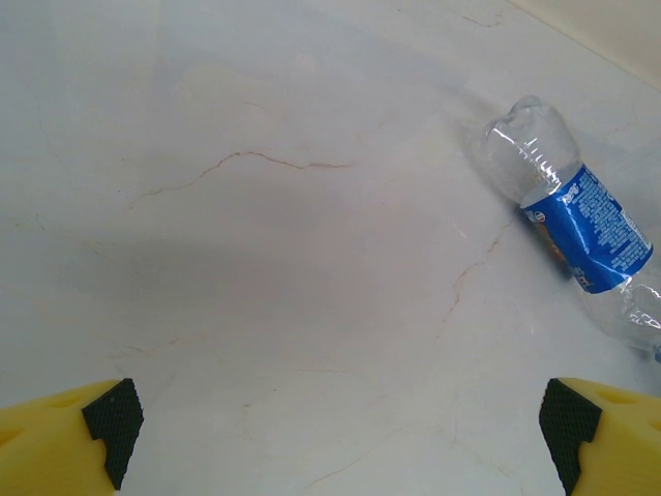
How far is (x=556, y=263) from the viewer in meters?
0.310

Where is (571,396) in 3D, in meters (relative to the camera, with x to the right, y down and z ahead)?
(0.048, 0.030, 0.080)

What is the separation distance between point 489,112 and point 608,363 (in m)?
0.218

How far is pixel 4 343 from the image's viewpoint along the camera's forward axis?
0.149 metres

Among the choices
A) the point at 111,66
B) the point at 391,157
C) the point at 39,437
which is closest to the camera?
the point at 39,437

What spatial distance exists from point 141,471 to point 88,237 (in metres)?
0.097

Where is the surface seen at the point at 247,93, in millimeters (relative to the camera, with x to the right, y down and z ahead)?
(-49, -91, 239)

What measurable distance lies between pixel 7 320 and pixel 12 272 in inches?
0.74

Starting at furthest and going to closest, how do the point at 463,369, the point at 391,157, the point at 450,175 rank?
the point at 450,175, the point at 391,157, the point at 463,369

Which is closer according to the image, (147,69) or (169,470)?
(169,470)

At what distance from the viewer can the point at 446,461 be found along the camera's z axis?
211 millimetres

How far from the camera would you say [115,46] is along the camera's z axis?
0.212 meters

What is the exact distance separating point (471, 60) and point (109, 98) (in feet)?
0.984

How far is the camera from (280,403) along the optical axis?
185 mm

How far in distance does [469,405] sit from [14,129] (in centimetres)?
26.4

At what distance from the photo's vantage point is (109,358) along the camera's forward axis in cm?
16.1

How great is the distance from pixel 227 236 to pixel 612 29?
0.571 meters

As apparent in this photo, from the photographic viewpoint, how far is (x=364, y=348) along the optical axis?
213 millimetres

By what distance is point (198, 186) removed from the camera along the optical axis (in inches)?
8.05

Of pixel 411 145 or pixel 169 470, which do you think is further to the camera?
pixel 411 145

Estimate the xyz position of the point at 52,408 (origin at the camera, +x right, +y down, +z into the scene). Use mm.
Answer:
(-54, 31, 78)

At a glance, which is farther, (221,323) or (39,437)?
(221,323)

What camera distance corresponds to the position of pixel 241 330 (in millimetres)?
188
